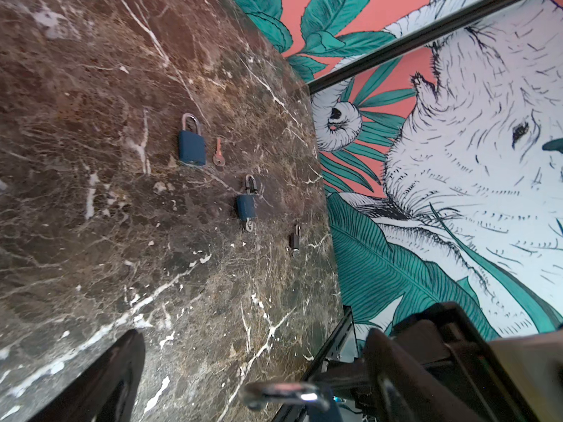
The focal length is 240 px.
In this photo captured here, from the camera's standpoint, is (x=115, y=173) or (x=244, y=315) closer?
(x=115, y=173)

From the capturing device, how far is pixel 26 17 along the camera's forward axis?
16.6 centimetres

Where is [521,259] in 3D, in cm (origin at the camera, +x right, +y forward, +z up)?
(57.3, 65.8, -10.8)

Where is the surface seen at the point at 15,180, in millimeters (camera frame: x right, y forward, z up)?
(-191, 151, 20)

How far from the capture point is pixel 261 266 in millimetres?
414

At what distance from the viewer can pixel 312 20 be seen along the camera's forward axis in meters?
0.61

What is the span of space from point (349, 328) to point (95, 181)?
2.609 ft

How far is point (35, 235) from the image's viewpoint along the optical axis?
157mm

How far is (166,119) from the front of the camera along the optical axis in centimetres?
27.8

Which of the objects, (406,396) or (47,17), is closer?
(406,396)

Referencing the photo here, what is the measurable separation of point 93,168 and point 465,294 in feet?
2.83

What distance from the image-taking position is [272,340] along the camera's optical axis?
1.350ft

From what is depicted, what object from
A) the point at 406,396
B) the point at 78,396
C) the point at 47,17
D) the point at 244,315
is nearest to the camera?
the point at 78,396

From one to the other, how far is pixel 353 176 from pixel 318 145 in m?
0.17

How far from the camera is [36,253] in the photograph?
15.6 cm

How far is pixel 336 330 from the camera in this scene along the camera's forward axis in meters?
0.69

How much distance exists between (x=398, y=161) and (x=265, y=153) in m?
0.48

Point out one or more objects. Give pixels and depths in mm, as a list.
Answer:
- loose key (219,155): 349 mm
